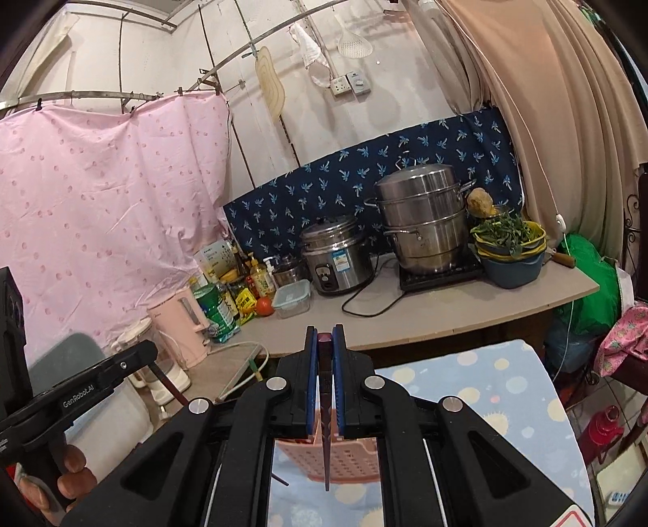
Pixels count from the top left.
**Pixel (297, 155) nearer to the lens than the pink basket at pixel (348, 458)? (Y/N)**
N

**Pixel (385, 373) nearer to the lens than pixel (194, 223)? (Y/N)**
Y

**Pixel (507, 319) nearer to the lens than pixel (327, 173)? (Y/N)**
Y

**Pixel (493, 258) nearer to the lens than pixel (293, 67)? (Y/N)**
Y

